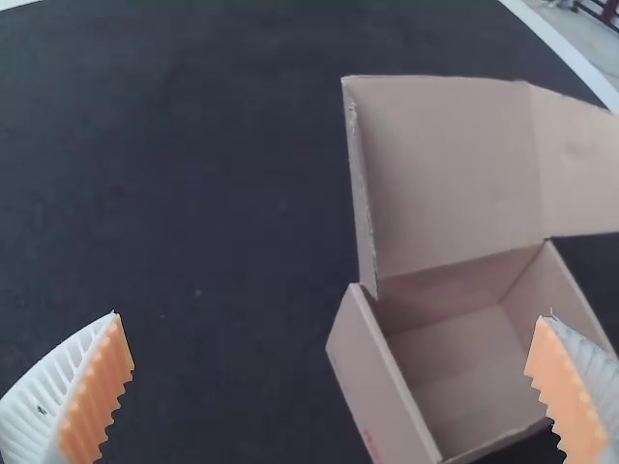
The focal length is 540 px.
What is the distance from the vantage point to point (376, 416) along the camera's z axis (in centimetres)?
32.7

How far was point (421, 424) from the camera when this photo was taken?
0.277 meters

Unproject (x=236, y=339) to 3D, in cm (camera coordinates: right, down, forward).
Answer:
(-7.2, 7.3, 38.8)

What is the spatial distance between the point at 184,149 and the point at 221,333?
0.207 m

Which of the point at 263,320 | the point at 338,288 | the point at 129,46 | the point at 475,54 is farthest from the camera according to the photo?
the point at 475,54

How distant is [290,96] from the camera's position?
0.594 metres

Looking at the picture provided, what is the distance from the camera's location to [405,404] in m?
0.284

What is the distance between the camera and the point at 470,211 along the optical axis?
13.94 inches

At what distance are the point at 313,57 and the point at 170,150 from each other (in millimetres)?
260

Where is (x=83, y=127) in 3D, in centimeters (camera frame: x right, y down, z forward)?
(-26.5, -12.2, 49.7)

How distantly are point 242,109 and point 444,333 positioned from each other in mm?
321

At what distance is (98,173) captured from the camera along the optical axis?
46.1 cm

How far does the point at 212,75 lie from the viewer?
1.944ft

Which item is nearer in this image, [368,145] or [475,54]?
[368,145]

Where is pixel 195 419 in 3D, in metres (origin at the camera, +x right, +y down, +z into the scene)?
(-0.095, 0.123, 0.340)

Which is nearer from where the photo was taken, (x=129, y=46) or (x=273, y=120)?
(x=273, y=120)

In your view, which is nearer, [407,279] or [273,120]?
[407,279]

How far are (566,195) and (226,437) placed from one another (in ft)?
0.986

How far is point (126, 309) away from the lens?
0.381 metres

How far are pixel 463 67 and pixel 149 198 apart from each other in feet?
1.671

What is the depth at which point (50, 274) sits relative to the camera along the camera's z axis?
0.382 m

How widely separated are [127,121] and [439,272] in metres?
0.362

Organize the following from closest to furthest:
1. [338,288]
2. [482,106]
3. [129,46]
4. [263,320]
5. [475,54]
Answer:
[482,106] < [263,320] < [338,288] < [129,46] < [475,54]
